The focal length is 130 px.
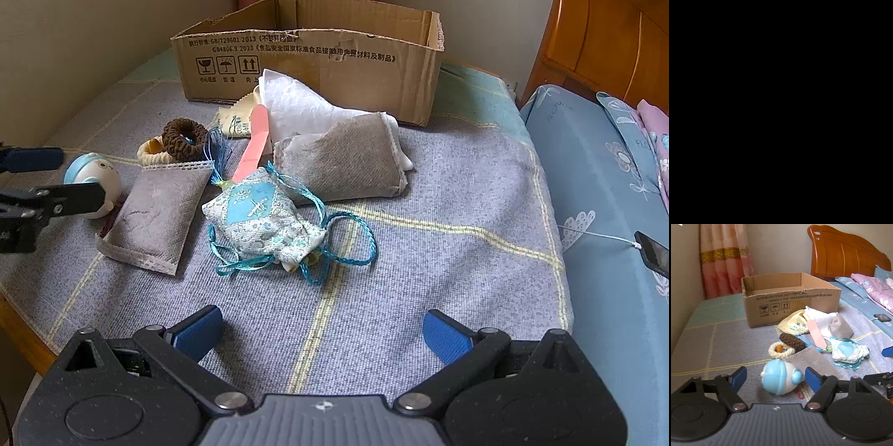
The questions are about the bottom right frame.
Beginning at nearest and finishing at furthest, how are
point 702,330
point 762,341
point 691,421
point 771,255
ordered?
1. point 691,421
2. point 762,341
3. point 702,330
4. point 771,255

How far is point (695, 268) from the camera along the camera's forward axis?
46.2 cm

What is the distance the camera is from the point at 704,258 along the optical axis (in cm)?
51.2

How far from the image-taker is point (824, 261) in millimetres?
1001

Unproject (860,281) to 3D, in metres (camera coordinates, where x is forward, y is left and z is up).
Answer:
(0.870, -0.680, 0.458)

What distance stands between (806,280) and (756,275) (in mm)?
747

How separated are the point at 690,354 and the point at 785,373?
205 mm

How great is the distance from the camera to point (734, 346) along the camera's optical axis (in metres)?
0.233

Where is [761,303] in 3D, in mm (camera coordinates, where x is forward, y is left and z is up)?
(254, 42, 65)

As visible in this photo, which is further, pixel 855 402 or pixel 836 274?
pixel 836 274

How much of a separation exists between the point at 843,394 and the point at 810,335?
14.3 centimetres

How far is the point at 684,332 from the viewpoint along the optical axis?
268 mm

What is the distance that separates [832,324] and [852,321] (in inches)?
4.51

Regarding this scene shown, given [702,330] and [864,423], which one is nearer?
[864,423]

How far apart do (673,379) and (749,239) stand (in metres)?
1.138

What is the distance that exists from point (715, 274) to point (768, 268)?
0.591 meters

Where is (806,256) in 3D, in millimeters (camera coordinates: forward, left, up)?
(1093, -258, 793)

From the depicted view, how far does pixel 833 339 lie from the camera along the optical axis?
0.231 meters

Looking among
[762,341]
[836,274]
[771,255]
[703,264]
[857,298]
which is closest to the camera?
[762,341]

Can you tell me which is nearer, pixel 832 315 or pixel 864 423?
pixel 864 423

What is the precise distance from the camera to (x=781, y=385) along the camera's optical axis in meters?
0.138

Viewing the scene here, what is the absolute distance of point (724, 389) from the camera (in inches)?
2.86

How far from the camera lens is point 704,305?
39.4 centimetres
